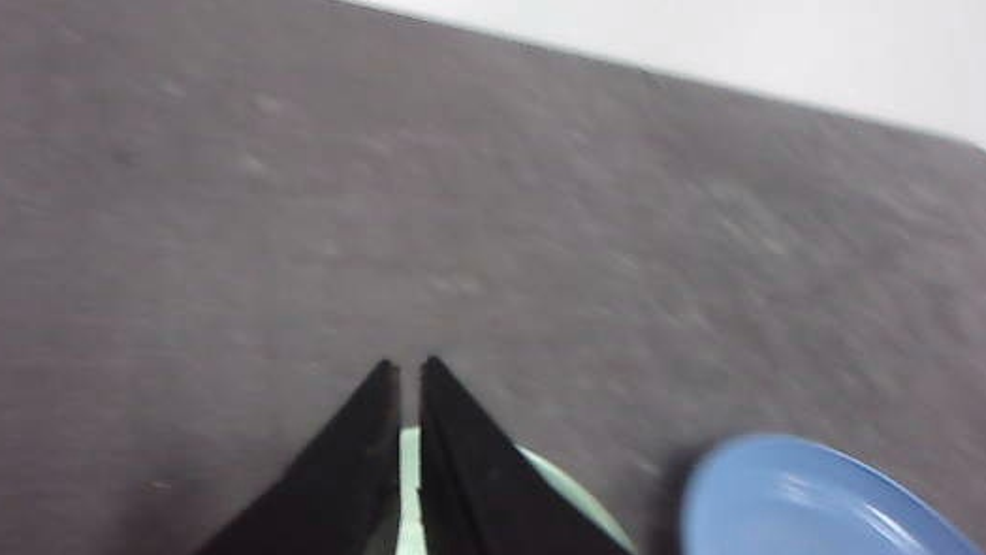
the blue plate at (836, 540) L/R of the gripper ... right
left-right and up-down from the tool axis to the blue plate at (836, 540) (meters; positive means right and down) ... [0.22, 0.26]
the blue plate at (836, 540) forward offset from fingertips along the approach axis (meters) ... 0.24
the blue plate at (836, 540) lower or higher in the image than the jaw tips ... lower
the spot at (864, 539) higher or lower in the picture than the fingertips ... lower
